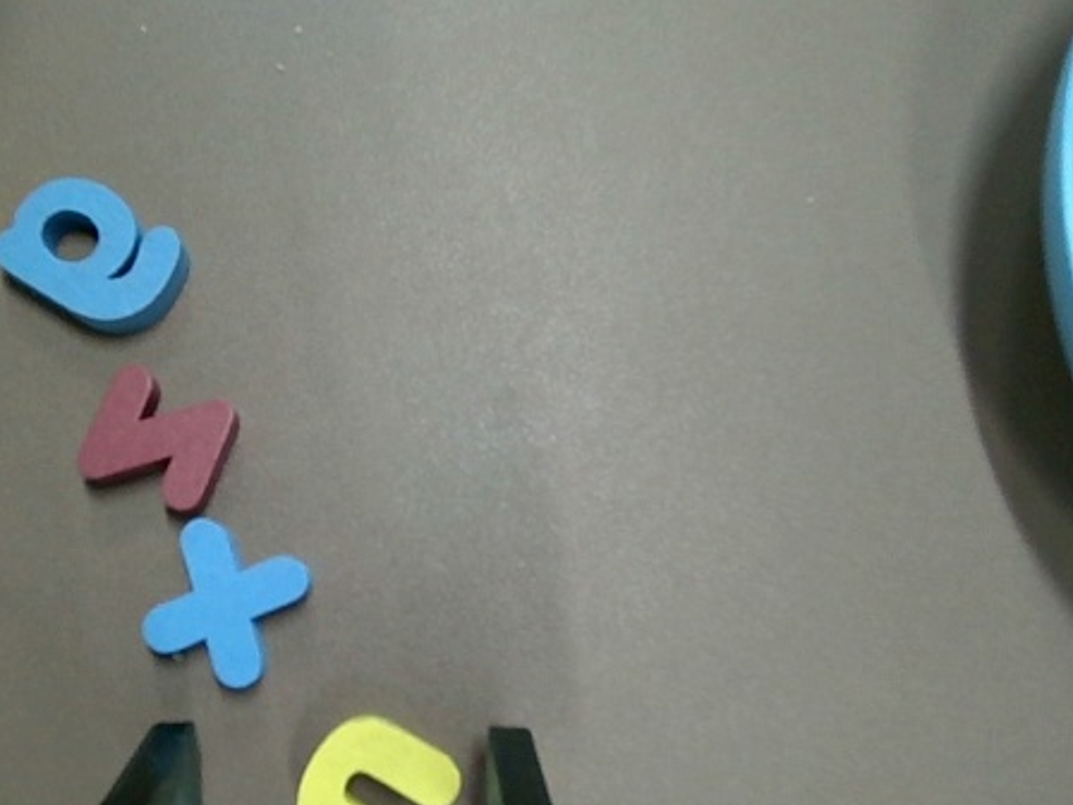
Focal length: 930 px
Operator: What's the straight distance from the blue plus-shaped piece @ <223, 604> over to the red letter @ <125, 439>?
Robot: approx. 3.5 centimeters
